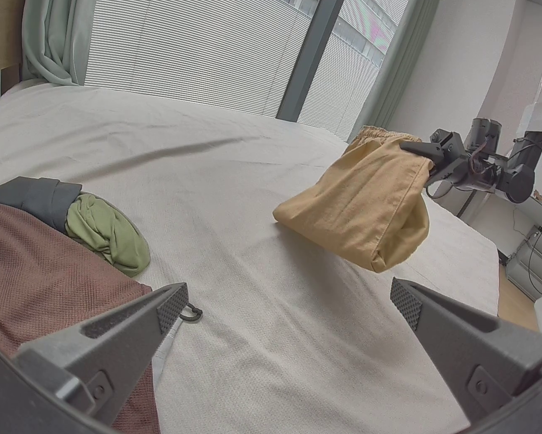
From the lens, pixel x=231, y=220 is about 40.2cm away.
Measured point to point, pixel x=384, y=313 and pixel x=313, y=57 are 146.8cm apart.
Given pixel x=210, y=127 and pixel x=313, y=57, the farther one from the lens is pixel x=313, y=57.
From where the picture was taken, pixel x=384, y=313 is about 33.8cm away.
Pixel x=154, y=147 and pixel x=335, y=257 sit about 49.8cm from each other.
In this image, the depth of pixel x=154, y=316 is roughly 7.2cm.
